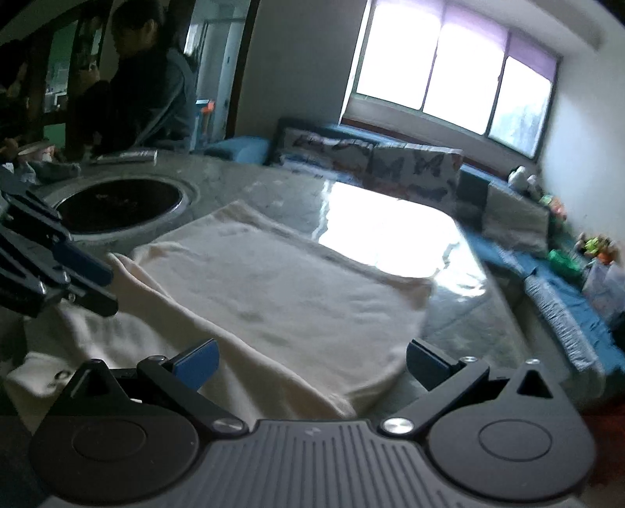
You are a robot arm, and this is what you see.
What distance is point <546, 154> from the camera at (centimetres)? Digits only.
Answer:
195.7
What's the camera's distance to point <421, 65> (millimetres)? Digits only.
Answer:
1993
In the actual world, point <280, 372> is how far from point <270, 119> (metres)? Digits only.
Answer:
2.031
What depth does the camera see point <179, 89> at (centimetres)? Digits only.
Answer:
69.2
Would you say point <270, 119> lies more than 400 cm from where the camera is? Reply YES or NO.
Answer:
NO.
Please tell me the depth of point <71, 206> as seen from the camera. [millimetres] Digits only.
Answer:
338
